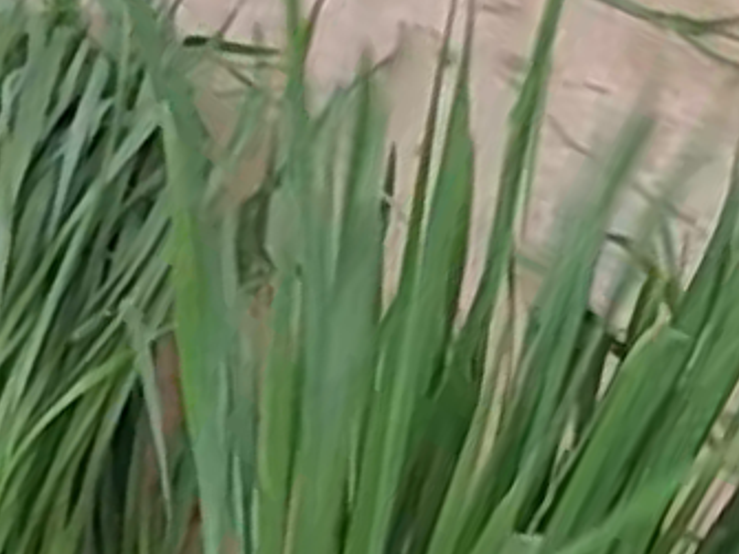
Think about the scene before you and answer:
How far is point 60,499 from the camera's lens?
0.471 metres

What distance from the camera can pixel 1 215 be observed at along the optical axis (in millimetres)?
552

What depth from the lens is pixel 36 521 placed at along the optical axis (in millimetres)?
463

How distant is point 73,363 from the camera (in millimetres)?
506

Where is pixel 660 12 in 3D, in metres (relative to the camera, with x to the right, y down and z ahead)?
(0.151, -0.138, 0.766)

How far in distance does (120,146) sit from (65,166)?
0.030 meters

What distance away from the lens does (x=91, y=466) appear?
48.2 cm

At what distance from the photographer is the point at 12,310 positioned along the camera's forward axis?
20.32 inches

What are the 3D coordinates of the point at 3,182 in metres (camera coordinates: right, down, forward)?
(-0.150, -0.039, 0.564)

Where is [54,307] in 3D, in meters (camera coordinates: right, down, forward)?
(-0.120, 0.011, 0.523)

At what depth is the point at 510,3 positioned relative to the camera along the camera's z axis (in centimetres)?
77.5

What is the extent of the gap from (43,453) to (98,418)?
26 mm

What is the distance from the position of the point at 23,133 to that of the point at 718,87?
14.21 inches

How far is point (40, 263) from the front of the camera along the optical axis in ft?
1.763

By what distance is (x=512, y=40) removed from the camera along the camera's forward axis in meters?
0.744
